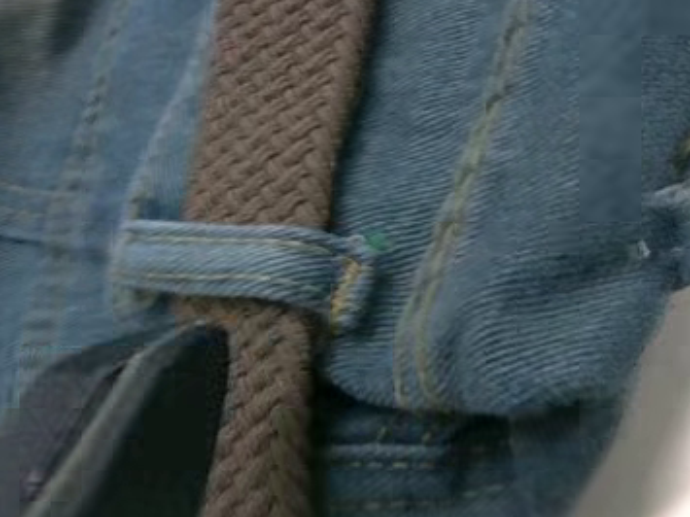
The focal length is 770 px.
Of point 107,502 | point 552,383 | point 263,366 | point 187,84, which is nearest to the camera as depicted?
point 107,502

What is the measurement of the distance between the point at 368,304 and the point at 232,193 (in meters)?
0.031

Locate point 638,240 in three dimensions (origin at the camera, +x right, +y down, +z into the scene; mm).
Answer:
(36, -2, 91)

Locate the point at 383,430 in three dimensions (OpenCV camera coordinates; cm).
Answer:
(0.5, 2.4, 10.3)

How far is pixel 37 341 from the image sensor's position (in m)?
0.149

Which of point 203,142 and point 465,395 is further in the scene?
point 203,142

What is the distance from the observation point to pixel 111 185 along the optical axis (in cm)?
15.8

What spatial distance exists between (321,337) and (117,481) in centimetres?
4.6

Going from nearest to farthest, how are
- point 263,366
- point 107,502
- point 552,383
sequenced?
1. point 107,502
2. point 552,383
3. point 263,366

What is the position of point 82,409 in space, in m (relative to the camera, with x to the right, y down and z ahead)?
(-0.023, 0.013, 0.070)

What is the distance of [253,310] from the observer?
11.5cm

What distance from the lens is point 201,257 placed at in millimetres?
119

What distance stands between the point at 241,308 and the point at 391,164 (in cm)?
3.1

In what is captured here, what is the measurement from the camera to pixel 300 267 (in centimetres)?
11.1

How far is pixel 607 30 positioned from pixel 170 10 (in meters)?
0.101

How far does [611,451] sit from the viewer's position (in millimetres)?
94

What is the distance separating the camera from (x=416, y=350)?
98mm

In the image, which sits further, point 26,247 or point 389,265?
point 26,247

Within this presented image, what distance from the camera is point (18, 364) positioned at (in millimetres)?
149

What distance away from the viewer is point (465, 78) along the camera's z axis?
115 millimetres

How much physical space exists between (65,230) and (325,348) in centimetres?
7.5
